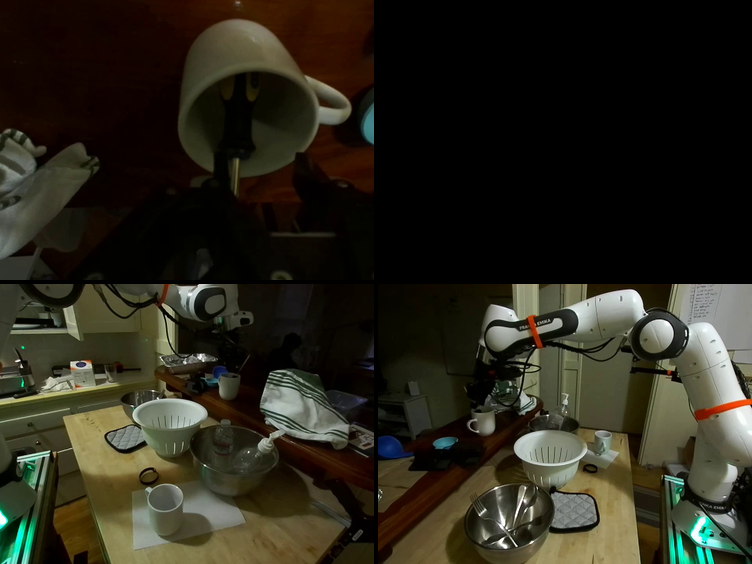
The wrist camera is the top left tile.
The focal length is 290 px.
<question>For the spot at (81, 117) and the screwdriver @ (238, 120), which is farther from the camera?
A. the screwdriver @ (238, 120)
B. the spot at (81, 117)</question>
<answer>B. the spot at (81, 117)</answer>
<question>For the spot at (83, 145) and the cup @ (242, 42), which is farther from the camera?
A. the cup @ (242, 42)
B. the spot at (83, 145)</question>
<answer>B. the spot at (83, 145)</answer>
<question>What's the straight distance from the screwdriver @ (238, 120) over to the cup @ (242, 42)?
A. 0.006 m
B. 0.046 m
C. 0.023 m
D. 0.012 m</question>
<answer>B. 0.046 m</answer>
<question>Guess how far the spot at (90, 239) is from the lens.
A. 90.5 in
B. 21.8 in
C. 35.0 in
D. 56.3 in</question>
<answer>A. 90.5 in</answer>
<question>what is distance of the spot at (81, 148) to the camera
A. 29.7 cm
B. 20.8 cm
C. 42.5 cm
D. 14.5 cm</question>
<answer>A. 29.7 cm</answer>
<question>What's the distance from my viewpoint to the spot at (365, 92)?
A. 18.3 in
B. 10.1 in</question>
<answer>B. 10.1 in</answer>
